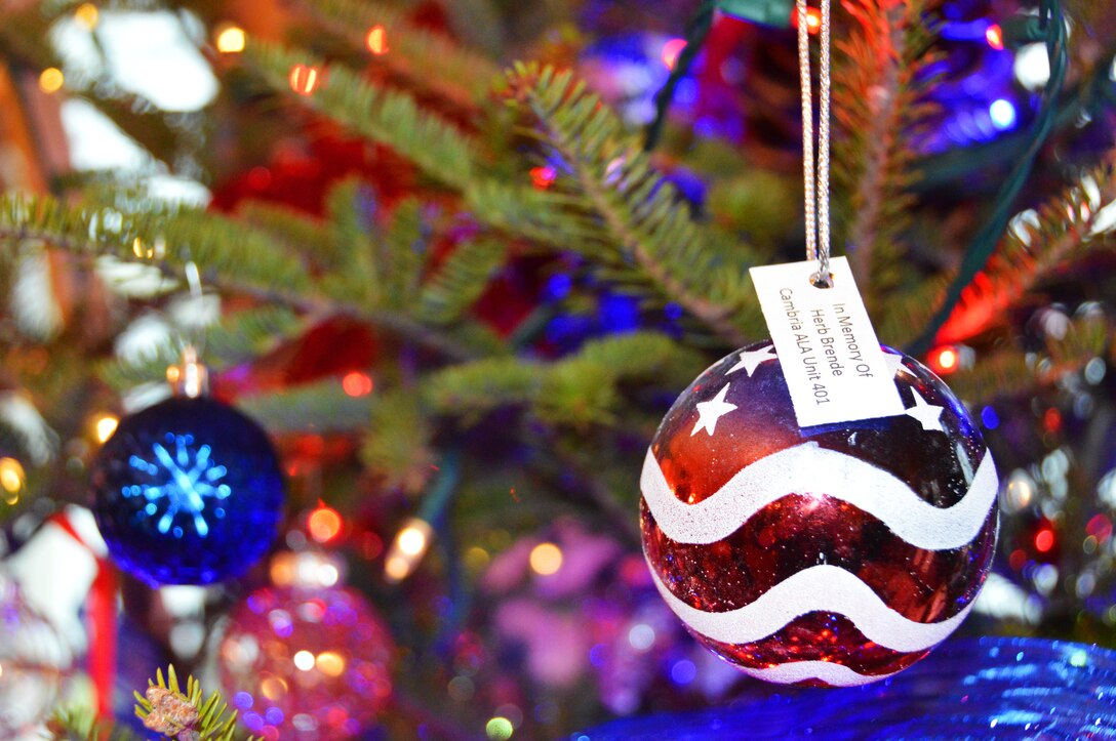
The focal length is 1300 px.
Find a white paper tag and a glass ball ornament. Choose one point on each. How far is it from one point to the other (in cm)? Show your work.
White paper tag: at (826, 344), depth ≈ 31.1 cm
Glass ball ornament: at (819, 523), depth ≈ 29.4 cm
Offset across the image ≈ 4.1 cm
Depth offset = 31.1 − 29.4 = 1.7 cm
Total distance = √(offset across the image² + depth offset²) = √(4.1² + 1.7²) = 4.4 cm
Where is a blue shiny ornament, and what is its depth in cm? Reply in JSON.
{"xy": [187, 492], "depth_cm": 37.4}
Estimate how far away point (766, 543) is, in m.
0.297
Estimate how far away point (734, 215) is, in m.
0.451
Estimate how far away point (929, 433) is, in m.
0.303
